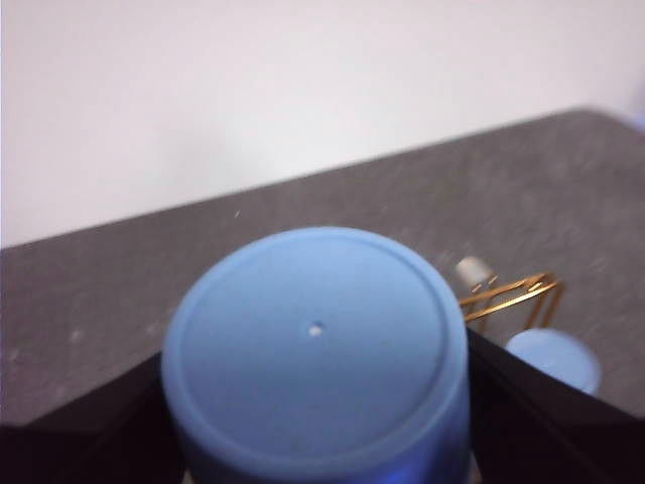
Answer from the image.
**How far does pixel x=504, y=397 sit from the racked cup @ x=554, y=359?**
Around 25.3cm.

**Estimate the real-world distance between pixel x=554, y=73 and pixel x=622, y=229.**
Around 33.5cm.

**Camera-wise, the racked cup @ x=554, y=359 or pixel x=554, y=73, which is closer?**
The racked cup @ x=554, y=359.

